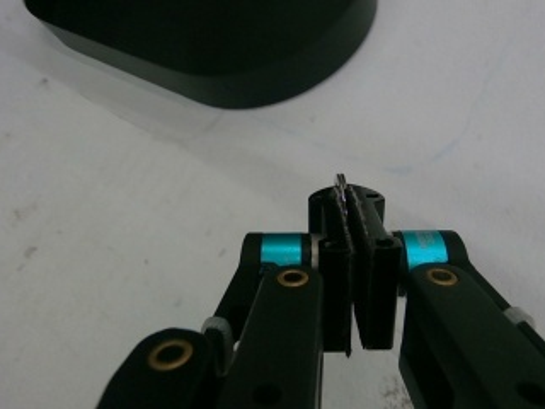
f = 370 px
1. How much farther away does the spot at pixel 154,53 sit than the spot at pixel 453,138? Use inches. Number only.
3.8
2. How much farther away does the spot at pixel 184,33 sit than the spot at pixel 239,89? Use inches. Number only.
2.5
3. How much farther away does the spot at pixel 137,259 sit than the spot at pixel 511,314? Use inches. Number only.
5.6
